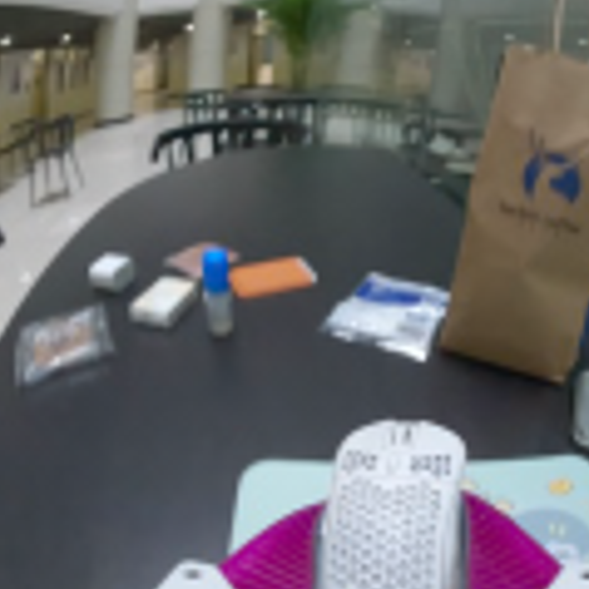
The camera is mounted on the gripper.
Camera-to-point at (348, 249) range? 60.1 cm.
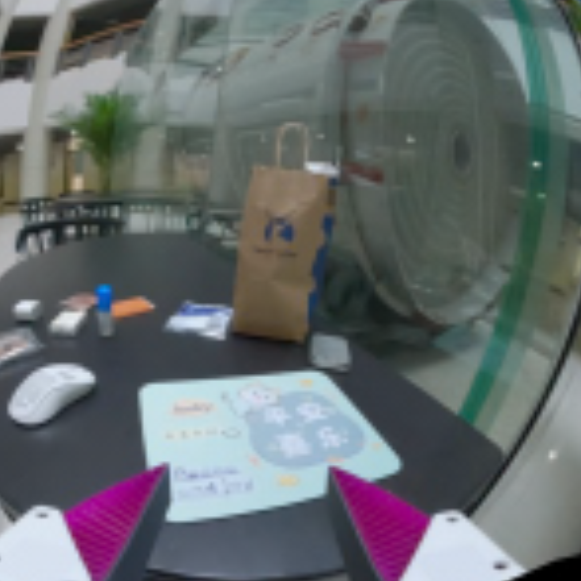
Camera-to-point at (17, 164) range? 509.1 cm.
